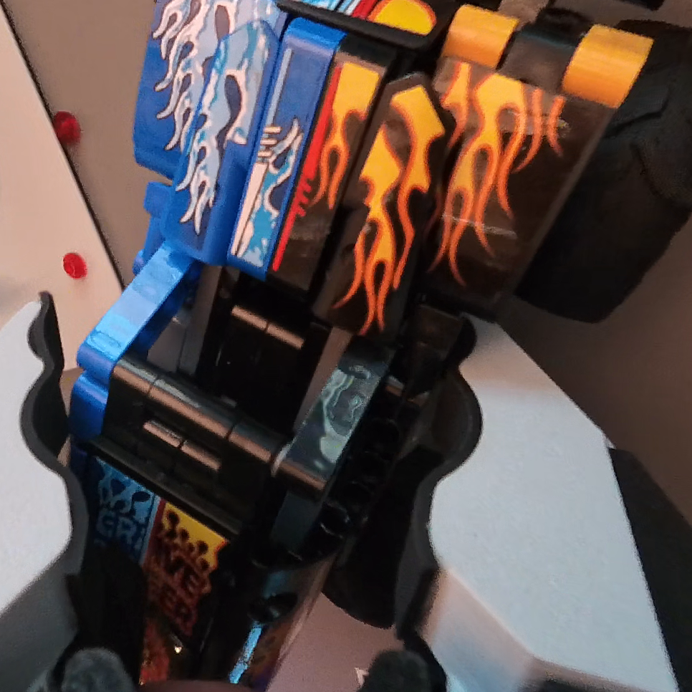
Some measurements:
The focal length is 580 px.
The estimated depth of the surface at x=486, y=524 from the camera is 0.08 meters.
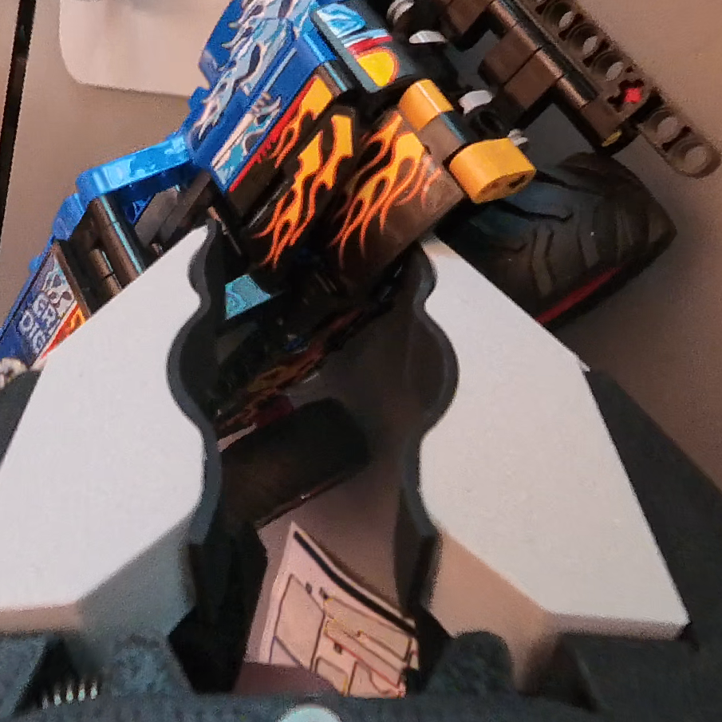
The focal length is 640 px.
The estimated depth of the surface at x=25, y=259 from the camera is 0.39 meters.
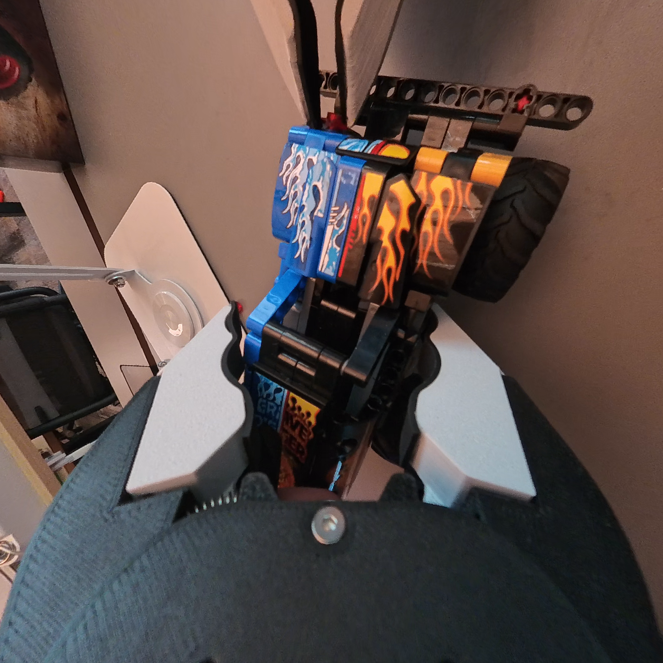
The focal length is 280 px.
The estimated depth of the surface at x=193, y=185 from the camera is 0.23 meters.
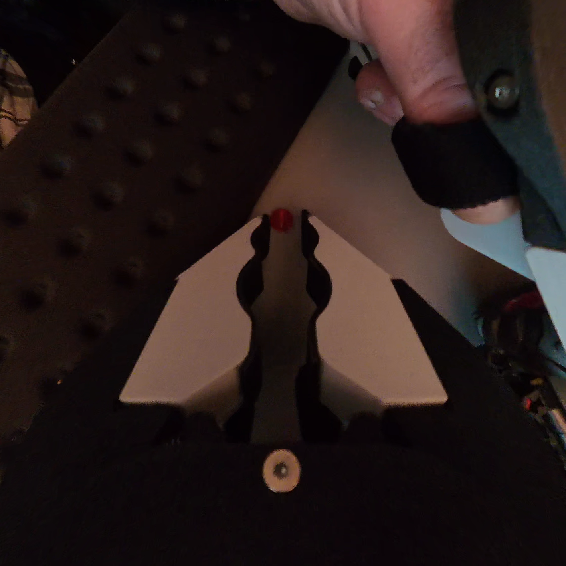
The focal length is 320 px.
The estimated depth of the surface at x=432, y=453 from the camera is 0.06 meters.
